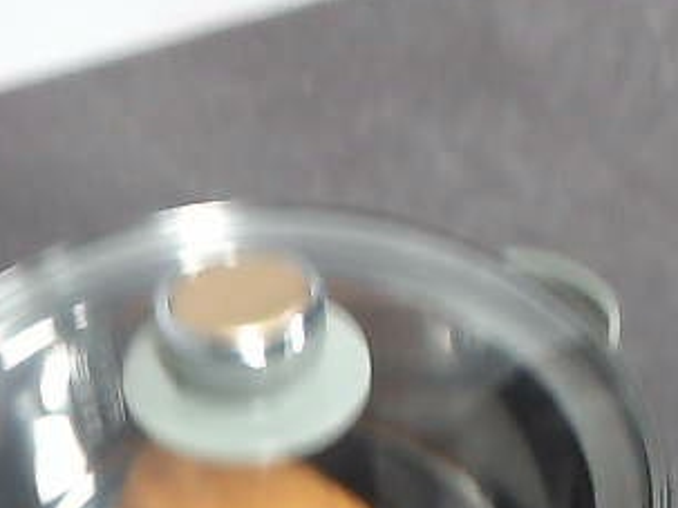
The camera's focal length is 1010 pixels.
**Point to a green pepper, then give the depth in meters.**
The camera can't see the green pepper from here.

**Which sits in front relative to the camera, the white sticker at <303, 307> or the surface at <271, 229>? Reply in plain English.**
I don't see a white sticker.

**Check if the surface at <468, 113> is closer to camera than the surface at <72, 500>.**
Nope.

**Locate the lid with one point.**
<247, 462>

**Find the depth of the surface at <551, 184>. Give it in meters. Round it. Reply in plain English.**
Around 0.66 metres.

